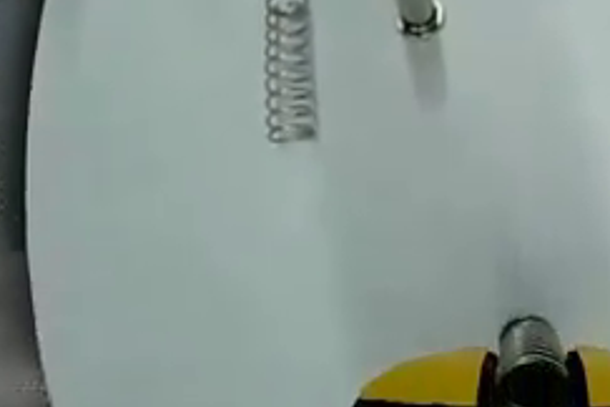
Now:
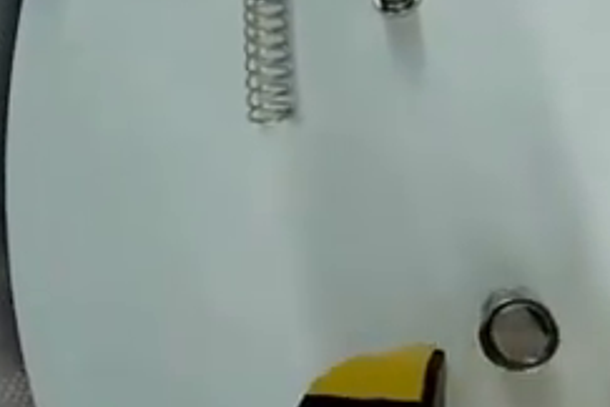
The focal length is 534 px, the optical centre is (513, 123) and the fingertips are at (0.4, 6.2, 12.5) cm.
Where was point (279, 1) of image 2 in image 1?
[301, 18]
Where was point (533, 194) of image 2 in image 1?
[558, 211]
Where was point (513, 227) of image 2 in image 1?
[538, 244]
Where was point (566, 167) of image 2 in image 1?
[590, 188]
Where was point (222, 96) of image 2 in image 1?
[243, 113]
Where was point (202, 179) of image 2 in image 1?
[223, 194]
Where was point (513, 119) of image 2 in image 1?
[536, 143]
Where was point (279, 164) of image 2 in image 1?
[301, 181]
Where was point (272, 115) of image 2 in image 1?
[292, 135]
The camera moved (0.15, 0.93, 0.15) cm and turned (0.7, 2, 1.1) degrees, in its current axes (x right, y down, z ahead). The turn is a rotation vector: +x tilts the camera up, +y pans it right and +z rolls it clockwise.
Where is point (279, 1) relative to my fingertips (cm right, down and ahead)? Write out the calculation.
Match in image 1: (301, 18)
Lens distortion: too large to triangulate
Depth by eye: about 17.8 cm
Right of the camera: about -8.5 cm
Down from the camera: about -4.5 cm
From the fingertips = (right, down, depth) - fingertips = (-8.5, -4.5, 17.8) - (0.4, 6.2, 12.5) = (-8.9, -10.7, 5.3) cm
If I closed now, would that point be between the fingertips? no
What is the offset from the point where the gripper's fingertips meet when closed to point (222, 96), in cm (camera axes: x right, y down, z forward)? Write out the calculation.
Match in image 1: (243, 113)
Lens distortion: significant, but it mostly cancels in the depth
With the camera's turn undone = (243, 113) rotated by (-0.7, -2, -1.1) degrees = (219, 125)
Parallax in y = 125 - 96 = 29 px
Pixels from centre = 125 - 123 = 2 px
Depth = (focal length * move down - pixels from centre * move ahead) / parallax = (534 * 0.93 - 2 * 0.15) / 29 = (496.62 - 0.3) / 29 = 496.32 / 29 = 17.1 cm
Right of the camera: about -10.4 cm
Down from the camera: about -1.0 cm
From the fingertips = (right, down, depth) - fingertips = (-10.4, -1.0, 17.1) - (0.4, 6.2, 12.5) = (-10.8, -7.2, 4.6) cm
If I closed now, would that point be between the fingertips? no
